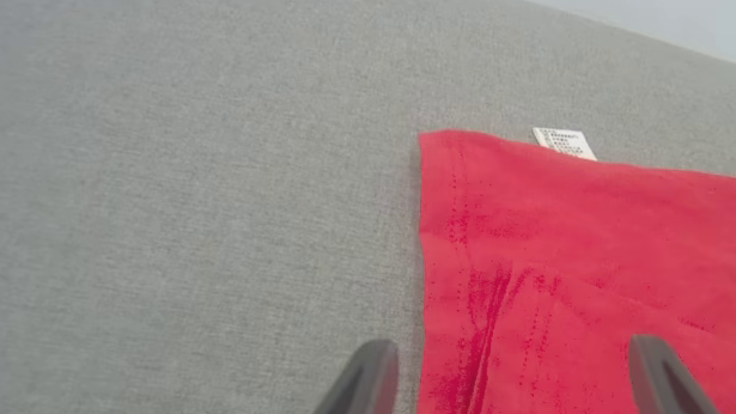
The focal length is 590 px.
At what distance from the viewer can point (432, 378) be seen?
172mm

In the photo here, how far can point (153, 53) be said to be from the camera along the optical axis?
293 mm

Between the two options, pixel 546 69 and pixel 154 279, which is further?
pixel 546 69

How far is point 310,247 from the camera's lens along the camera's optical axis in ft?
0.699

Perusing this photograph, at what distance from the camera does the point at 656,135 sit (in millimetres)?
292

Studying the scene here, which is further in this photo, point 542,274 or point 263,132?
point 263,132

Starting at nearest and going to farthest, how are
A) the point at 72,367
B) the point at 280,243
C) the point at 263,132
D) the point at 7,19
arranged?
the point at 72,367 < the point at 280,243 < the point at 263,132 < the point at 7,19

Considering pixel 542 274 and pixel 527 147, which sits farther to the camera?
pixel 527 147

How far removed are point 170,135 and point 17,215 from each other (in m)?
0.058

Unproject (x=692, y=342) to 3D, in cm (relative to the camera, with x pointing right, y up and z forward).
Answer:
(11.0, -4.5, 17.8)

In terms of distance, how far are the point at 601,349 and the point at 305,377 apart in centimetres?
9.3

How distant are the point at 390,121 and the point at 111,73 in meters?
0.112

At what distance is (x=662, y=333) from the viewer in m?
0.180

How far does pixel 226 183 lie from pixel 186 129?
0.113 feet

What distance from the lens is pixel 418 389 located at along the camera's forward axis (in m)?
0.173

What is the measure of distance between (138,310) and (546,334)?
123 millimetres

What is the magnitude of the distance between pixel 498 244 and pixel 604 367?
0.061m

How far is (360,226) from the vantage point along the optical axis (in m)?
0.222

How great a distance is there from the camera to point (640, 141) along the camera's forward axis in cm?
28.3

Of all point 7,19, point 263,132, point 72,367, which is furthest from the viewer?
point 7,19

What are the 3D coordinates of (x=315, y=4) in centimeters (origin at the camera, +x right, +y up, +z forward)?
(-2.4, 10.6, 34.9)

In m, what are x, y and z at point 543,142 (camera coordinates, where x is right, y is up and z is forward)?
(0.081, 0.031, 0.270)

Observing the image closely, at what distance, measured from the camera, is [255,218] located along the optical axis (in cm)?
22.1
